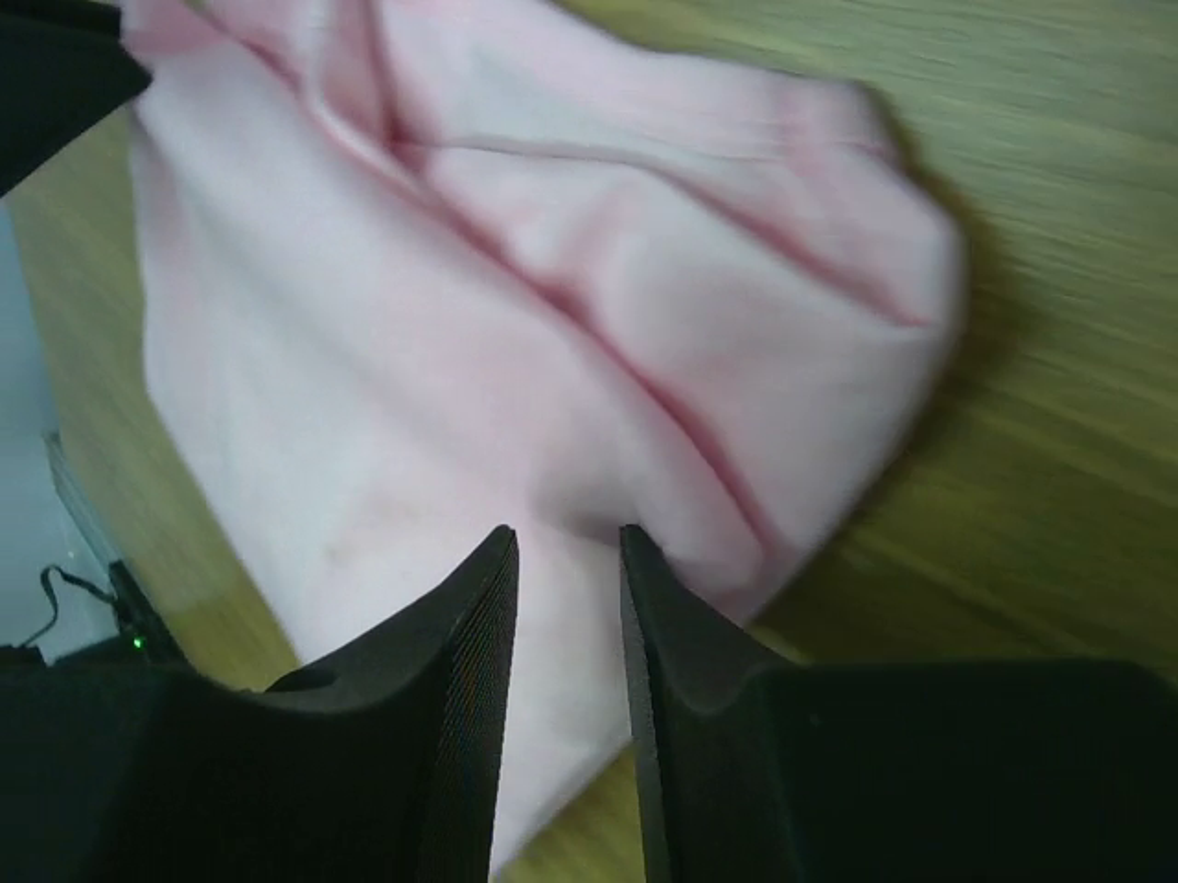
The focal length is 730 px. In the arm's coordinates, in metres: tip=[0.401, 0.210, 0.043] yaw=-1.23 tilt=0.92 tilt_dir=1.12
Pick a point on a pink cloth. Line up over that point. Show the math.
Pink cloth: pixel (370, 368)
Where the gripper would land: (578, 536)
Offset right in the image: about -0.060 m
Offset up in the image: about 0.030 m
Image right, in the arm's axes = (cos(yaw), sin(yaw)) = (cos(-1.23), sin(-1.23)) = (0.334, -0.942)
Image up, in the arm's axes = (-sin(yaw), cos(yaw)) = (0.942, 0.334)
Move = offset right * image right + offset up * image up = -0.060 * (0.334, -0.942) + 0.030 * (0.942, 0.334) = (0.008, 0.067) m
Goal = tip + move = (0.401, 0.210) + (0.008, 0.067) = (0.409, 0.277) m
Distance to move = sqrt(0.008^2 + 0.067^2) = 0.067 m
Already lined up (within 0.02 m)? 0.067 >= 0.02, so no
